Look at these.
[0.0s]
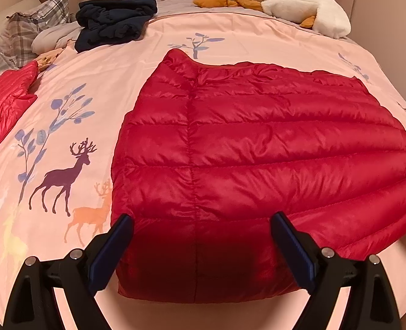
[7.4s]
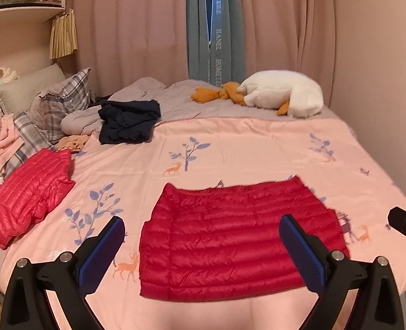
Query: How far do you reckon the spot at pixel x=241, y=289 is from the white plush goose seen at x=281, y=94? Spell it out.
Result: Eighty-eight centimetres.
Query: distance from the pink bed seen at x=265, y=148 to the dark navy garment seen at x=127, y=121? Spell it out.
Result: Sixty centimetres.
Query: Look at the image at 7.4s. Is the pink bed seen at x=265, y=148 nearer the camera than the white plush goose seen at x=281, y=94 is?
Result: Yes.
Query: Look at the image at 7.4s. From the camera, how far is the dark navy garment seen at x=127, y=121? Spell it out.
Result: Seventy-six centimetres.
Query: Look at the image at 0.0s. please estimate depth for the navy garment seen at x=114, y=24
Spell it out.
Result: Forty-two centimetres.
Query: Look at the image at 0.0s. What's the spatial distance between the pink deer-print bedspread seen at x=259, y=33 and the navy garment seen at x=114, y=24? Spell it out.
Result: Forty-nine centimetres.
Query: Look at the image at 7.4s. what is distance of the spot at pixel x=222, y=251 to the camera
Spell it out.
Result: Thirty centimetres.
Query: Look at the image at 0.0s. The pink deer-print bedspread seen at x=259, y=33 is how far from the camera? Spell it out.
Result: Fifty-one centimetres.
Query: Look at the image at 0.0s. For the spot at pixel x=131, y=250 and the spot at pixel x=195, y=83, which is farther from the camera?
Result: The spot at pixel x=195, y=83.
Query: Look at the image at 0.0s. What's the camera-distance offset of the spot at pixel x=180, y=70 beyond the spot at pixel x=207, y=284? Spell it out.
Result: Ten centimetres.
